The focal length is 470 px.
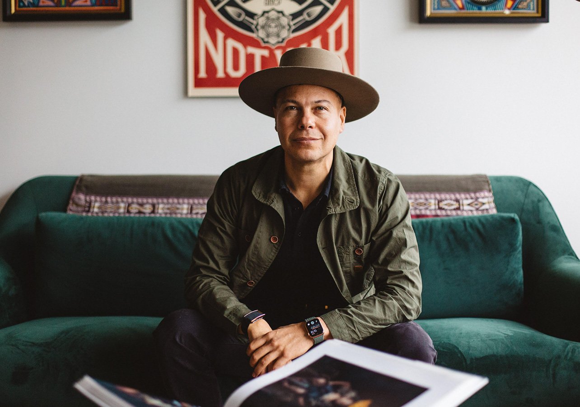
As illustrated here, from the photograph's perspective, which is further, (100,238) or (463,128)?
(463,128)

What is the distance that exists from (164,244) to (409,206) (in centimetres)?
99

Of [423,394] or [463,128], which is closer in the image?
[423,394]

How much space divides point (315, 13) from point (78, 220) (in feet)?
4.78

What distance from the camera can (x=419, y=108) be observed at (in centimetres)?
234

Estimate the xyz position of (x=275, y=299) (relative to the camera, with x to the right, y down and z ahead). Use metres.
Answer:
(-0.05, 0.31, 1.56)

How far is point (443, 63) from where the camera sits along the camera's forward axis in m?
2.32

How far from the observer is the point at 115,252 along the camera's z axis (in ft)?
6.26

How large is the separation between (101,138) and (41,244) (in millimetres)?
695

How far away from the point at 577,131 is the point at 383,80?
980 mm

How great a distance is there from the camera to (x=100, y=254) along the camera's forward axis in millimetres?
1902

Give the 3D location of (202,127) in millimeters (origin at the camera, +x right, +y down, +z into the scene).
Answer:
(-440, -381, 2379)

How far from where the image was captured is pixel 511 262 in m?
1.84

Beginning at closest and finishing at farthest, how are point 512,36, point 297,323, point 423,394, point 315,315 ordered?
point 423,394 → point 297,323 → point 315,315 → point 512,36

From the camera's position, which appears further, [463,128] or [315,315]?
[463,128]

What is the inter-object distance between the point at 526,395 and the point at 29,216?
209 centimetres

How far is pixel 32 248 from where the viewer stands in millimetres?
2090

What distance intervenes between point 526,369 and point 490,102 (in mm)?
1362

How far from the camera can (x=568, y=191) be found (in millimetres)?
2336

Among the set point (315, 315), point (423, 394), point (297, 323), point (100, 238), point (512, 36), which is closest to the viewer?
point (423, 394)

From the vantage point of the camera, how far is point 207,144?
2.38 meters

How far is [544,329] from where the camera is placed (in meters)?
1.72

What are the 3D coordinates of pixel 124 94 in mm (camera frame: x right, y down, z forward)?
(-830, -546, 2387)
